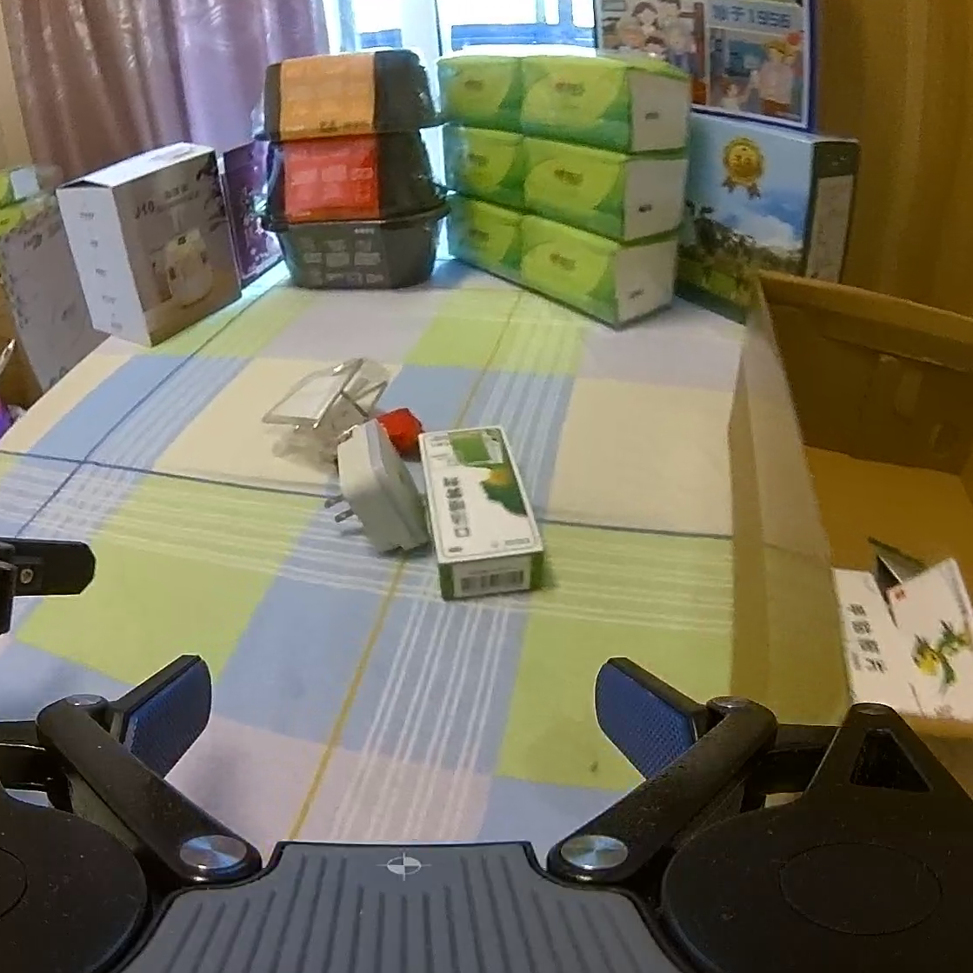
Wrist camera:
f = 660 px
- How wide does the hand have to open to take the green-and-white carton located at x=489, y=549? Answer in a sentence.
- My estimate is 5.6 centimeters.
